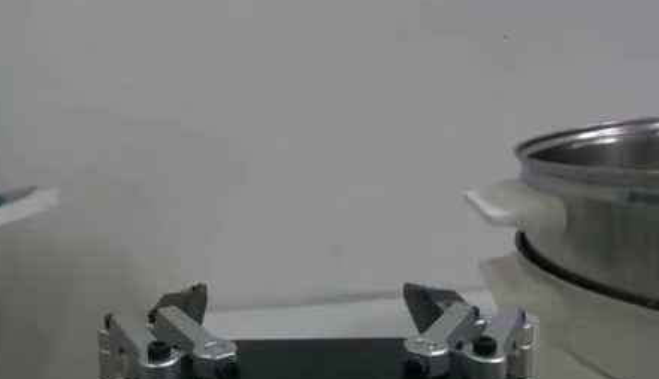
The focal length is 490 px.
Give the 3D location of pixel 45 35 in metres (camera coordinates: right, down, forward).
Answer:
(-0.404, -0.220, 0.654)

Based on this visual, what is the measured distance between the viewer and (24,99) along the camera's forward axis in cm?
67.1

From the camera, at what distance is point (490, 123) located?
2.119 feet

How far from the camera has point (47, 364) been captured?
2.428ft

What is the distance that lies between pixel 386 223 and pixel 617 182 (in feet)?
1.355

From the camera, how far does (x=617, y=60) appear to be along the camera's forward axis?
0.624 m

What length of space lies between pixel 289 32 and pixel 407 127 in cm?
19.9

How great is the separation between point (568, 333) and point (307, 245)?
1.318 ft

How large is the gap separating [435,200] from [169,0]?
1.465 feet

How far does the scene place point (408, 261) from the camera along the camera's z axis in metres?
0.684

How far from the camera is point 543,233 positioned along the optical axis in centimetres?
33.8

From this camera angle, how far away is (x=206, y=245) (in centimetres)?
69.4

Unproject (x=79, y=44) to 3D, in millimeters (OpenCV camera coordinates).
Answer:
(-352, -205, 654)

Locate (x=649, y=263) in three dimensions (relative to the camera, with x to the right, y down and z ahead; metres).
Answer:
(0.165, 0.038, 0.271)

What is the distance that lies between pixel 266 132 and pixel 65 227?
341 millimetres

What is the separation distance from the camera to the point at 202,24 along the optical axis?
641 mm

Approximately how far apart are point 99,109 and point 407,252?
0.476 m

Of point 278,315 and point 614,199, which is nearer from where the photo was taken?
point 614,199

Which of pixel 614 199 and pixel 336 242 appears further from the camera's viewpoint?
pixel 336 242

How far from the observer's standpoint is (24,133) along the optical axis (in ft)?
2.232

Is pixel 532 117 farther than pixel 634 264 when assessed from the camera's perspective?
Yes

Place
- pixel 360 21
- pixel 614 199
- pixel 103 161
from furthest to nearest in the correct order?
pixel 103 161, pixel 360 21, pixel 614 199

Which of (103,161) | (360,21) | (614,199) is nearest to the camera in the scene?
(614,199)
